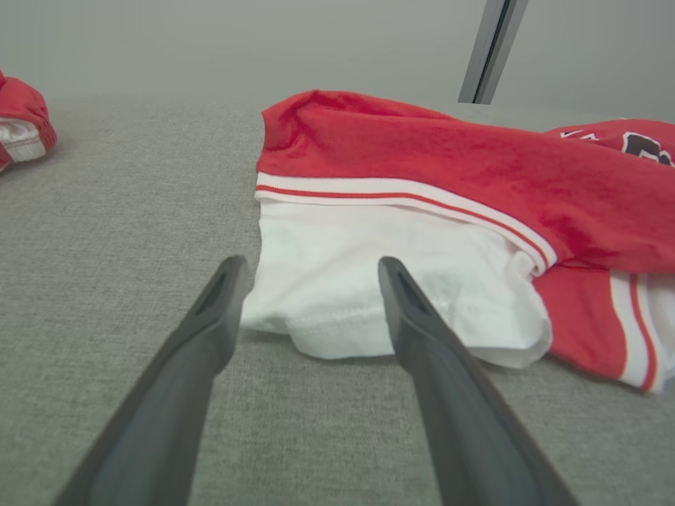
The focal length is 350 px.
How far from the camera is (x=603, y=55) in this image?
599 mm

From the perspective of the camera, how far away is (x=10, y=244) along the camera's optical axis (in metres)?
0.175

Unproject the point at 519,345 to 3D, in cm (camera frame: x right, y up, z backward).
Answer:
(6.1, -3.1, -11.8)

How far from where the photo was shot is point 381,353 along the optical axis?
130 mm

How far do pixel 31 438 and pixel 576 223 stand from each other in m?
0.242

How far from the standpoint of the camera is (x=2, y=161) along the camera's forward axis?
0.218m

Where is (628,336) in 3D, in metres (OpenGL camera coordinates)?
(0.117, -0.034, -0.140)

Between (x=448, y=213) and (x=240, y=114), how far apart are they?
0.761ft

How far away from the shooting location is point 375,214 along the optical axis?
17.6 cm

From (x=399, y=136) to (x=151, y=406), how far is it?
16.7 centimetres

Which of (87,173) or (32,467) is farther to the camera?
(87,173)

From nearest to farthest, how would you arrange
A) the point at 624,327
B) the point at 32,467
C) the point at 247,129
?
the point at 32,467 < the point at 624,327 < the point at 247,129

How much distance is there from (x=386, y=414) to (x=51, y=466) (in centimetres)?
11.6

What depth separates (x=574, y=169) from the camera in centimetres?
17.0

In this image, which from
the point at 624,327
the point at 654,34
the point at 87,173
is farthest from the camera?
the point at 654,34

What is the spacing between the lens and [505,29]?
582 mm

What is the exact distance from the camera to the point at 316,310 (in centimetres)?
12.5

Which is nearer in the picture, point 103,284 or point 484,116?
point 103,284

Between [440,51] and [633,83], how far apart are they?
1.219 ft

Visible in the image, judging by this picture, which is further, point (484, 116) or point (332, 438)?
point (484, 116)

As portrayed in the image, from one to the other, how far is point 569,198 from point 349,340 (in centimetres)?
13.3

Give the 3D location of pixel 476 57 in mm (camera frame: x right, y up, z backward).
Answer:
(250, 353, -611)

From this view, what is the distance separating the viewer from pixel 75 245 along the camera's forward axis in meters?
0.175
